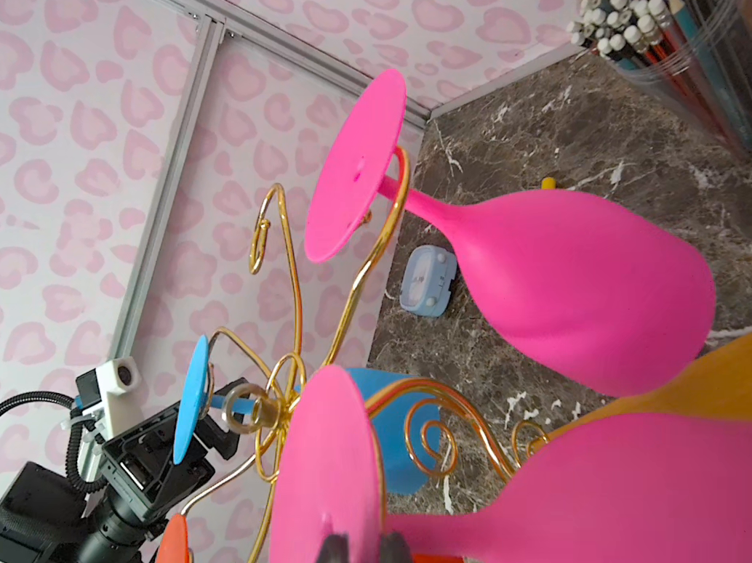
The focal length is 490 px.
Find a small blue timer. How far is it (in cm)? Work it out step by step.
Location: (429, 274)
Opposite edges: (419, 314), (437, 246)
Span in pixels = sqrt((437 - 419)^2 + (314 - 246)^2) = 70 px
True span: about 9.0 cm
Distance from the camera = focal length * true span / span in pixels = 490 * 9.0 / 70 = 63.0 cm
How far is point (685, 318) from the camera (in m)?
0.210
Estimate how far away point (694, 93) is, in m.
0.320
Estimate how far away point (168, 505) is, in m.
0.415
